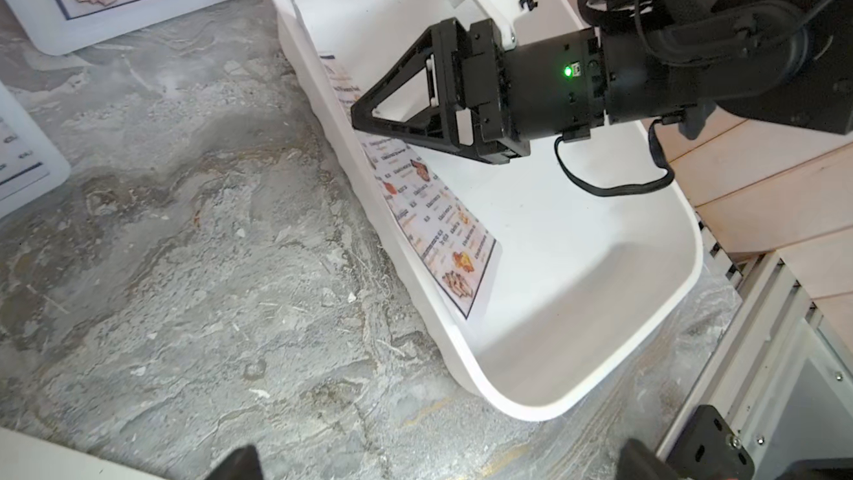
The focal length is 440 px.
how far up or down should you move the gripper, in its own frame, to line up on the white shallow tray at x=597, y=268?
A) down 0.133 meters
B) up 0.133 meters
A) down 0.133 meters
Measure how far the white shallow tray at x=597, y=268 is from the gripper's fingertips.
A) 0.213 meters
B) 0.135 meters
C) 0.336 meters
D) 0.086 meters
C) 0.336 meters
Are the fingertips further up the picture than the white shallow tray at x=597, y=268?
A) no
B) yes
A) no
